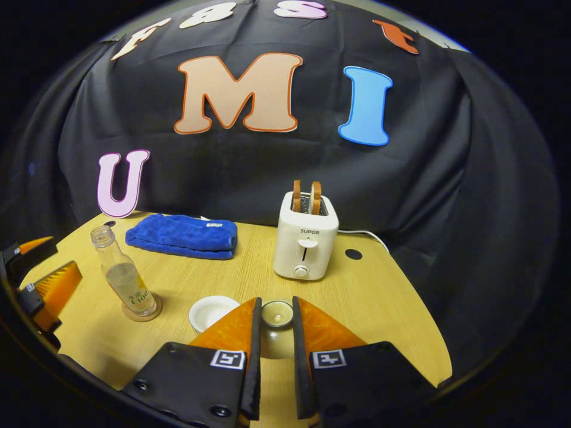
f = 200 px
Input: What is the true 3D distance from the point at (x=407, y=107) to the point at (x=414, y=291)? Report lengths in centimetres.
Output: 64.2 centimetres
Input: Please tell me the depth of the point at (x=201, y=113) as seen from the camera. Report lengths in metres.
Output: 0.477 metres
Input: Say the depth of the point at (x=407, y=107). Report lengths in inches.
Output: 17.6 inches
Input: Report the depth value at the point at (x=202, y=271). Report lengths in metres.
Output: 0.415 metres
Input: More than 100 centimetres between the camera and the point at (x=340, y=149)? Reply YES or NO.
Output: NO
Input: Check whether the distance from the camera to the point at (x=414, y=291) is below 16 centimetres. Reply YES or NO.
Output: NO
